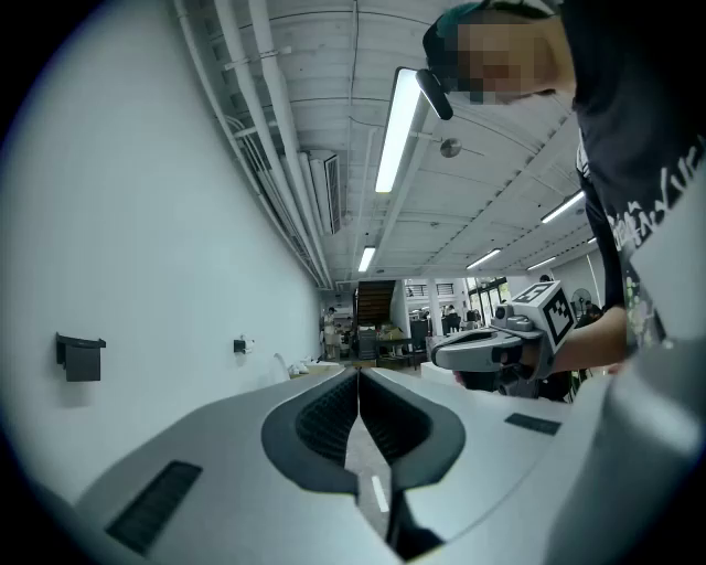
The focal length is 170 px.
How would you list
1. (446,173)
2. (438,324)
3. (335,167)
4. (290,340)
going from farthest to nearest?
(438,324)
(290,340)
(446,173)
(335,167)

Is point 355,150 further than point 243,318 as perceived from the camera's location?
Yes

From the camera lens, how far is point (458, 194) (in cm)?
218.6

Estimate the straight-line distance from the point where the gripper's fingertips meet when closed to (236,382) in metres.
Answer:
1.585

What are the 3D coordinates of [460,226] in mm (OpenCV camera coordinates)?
(2131, -1113, 2961)

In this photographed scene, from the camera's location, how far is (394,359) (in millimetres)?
4420

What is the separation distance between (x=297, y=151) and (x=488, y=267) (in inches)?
233.72

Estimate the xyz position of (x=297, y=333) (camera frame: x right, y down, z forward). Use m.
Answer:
(-1.065, 0.963, 2.905)

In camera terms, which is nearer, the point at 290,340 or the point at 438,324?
the point at 290,340

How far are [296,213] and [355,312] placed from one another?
3458mm

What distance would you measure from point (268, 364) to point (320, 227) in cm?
208.3

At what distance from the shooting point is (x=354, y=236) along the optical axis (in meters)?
3.359

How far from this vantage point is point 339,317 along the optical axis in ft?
16.164

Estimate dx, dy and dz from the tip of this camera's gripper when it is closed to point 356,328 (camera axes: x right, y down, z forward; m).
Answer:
(0.042, 1.328, 4.708)

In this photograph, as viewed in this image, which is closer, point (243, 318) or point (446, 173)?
point (243, 318)

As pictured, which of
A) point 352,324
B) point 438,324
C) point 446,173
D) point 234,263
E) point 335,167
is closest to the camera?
point 234,263

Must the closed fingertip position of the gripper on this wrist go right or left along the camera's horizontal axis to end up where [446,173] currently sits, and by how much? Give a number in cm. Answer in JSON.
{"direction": "right", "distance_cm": 120.9}

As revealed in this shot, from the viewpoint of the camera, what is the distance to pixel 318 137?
1.418 m

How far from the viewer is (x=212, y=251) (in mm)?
1001

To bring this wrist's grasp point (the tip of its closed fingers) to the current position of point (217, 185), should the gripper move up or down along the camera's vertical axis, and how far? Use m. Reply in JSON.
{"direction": "up", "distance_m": 0.816}

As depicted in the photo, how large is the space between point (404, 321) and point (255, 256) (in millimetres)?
4044

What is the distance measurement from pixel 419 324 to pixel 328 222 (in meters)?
3.853

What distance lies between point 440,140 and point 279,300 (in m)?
2.764

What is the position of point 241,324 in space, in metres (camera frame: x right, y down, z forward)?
(-1.024, 0.390, 1.304)

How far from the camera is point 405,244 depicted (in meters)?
3.647

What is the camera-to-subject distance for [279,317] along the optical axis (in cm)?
220.8

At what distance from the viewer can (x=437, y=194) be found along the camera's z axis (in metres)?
2.222
